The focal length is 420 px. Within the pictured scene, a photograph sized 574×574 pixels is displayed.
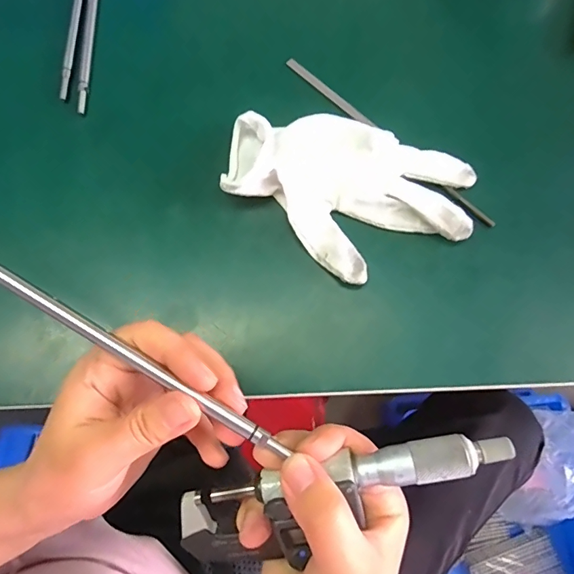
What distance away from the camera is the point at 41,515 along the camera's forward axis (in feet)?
0.640

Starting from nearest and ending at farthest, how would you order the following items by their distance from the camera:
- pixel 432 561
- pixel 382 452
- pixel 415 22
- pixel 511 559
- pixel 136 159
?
pixel 382 452 < pixel 136 159 < pixel 415 22 < pixel 432 561 < pixel 511 559

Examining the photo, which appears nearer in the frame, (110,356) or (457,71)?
(110,356)

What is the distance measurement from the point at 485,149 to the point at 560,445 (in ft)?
1.715

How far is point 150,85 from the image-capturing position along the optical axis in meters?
0.364

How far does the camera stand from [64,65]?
1.082 ft

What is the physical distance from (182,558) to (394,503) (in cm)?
20.3

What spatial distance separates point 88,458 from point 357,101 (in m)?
0.373

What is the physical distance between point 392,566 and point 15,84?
43.6 centimetres

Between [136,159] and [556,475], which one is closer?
[136,159]

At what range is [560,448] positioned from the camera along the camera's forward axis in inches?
25.51

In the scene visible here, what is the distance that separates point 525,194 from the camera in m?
0.354

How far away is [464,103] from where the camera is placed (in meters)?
0.377

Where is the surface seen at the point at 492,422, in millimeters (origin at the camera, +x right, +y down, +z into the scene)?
(226, 149, 465)

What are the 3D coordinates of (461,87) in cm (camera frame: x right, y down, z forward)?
(15.5, -17.8, 37.6)

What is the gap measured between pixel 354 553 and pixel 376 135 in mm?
249

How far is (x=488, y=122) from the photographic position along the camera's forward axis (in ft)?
1.213

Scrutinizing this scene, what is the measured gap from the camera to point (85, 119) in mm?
328

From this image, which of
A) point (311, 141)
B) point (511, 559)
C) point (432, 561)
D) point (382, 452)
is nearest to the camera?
point (382, 452)

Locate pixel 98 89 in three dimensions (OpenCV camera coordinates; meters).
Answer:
(-0.150, -0.157, 0.336)

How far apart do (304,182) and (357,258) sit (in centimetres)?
6.4

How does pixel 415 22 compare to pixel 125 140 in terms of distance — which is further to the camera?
pixel 415 22

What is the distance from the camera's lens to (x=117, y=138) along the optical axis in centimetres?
33.4
